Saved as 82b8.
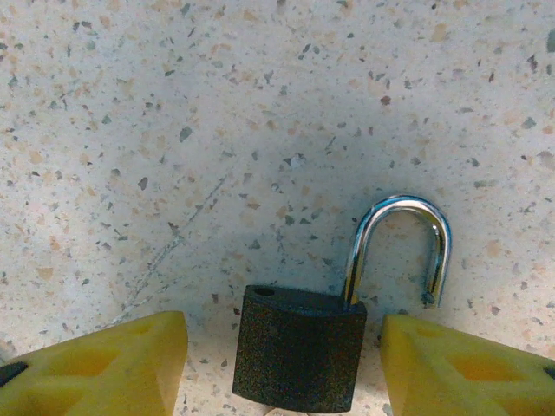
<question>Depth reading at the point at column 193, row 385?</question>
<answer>In this image, the depth of the point at column 193, row 385 is roughly 10.1 centimeters.</answer>
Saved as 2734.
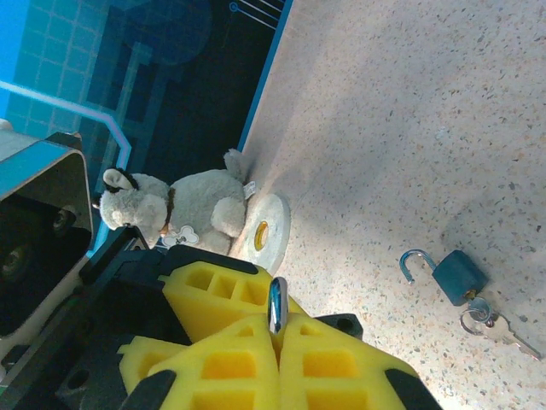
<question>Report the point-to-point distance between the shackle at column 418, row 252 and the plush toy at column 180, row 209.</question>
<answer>A straight line from the shackle at column 418, row 252 to the plush toy at column 180, row 209 would be 38.4 centimeters long.</answer>
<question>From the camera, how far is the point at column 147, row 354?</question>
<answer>Looking through the camera, the point at column 147, row 354 is about 10.5 centimeters away.</answer>
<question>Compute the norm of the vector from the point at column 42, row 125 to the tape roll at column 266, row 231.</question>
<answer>Straight-line distance, the point at column 42, row 125 to the tape roll at column 266, row 231: 46.5 centimeters.</answer>
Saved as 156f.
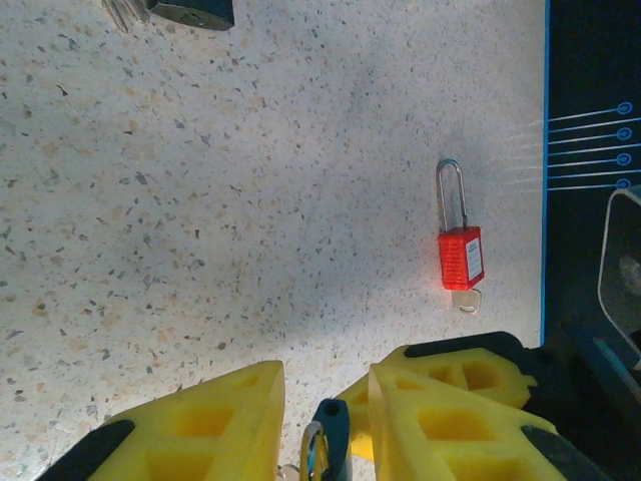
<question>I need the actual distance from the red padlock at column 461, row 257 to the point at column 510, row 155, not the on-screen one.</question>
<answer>The straight-line distance between the red padlock at column 461, row 257 and the point at column 510, row 155 is 21.5 centimeters.</answer>
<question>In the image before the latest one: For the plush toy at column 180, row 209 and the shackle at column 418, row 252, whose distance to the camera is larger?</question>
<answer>Of the plush toy at column 180, row 209 and the shackle at column 418, row 252, the one sitting further away is the plush toy.</answer>
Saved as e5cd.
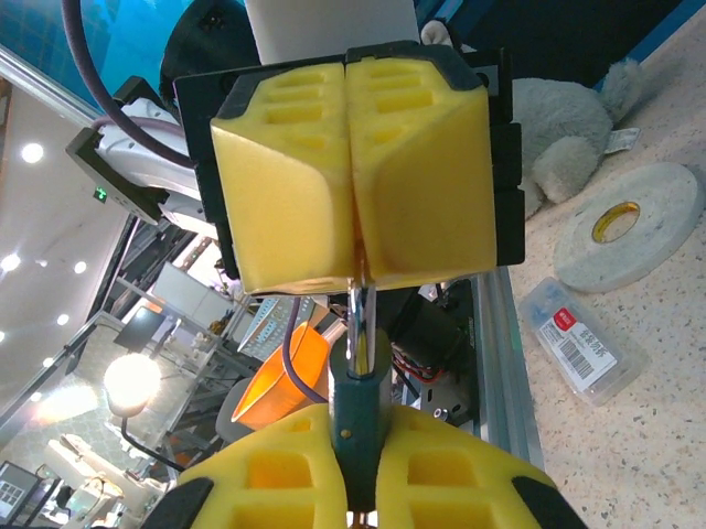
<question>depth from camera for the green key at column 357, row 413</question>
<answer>The green key at column 357, row 413 has a depth from the camera of 7.4 centimeters.</answer>
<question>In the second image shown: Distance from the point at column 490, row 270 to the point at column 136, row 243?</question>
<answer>The actual distance between the point at column 136, row 243 and the point at column 490, row 270 is close to 19.7 centimeters.</answer>
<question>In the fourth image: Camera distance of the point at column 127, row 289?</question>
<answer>The z-distance from the camera to the point at column 127, row 289 is 433.3 centimeters.</answer>
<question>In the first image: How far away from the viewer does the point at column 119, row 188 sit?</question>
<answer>Relative to the camera, the point at column 119, row 188 sits at a depth of 9.7 centimeters.</answer>
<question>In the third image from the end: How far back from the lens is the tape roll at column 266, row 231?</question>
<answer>Along the camera's viewing axis, the tape roll at column 266, row 231 is 47.2 centimeters out.</answer>
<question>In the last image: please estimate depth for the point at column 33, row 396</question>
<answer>The distance between the lens and the point at column 33, row 396 is 338.6 centimeters.</answer>
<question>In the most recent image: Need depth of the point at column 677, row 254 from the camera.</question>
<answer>Measured from the camera, the point at column 677, row 254 is 29.5 centimeters away.</answer>
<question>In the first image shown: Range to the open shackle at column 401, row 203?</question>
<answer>Seen from the camera, the open shackle at column 401, row 203 lies at a depth of 8.4 centimeters.</answer>
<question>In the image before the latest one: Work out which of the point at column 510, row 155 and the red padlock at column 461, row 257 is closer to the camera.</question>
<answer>For the point at column 510, row 155 versus the red padlock at column 461, row 257, closer to the camera is the red padlock at column 461, row 257.</answer>
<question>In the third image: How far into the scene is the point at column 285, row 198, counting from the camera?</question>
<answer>The distance from the camera to the point at column 285, row 198 is 18.9 centimeters.</answer>
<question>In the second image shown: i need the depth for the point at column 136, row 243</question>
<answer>The point at column 136, row 243 lies at roughly 16.4 centimeters from the camera.</answer>
